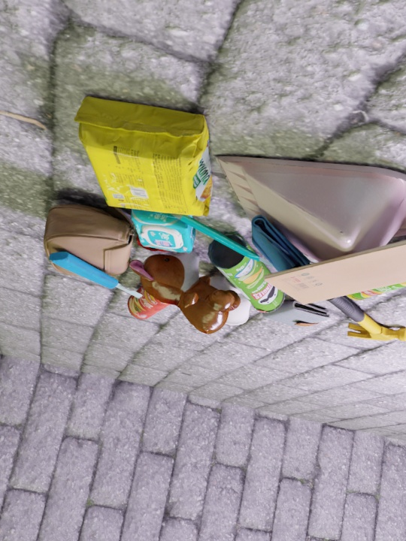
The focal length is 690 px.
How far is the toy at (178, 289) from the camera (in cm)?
127.0
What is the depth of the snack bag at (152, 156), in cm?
91.1
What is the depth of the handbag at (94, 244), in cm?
118.5
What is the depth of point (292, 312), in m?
1.504
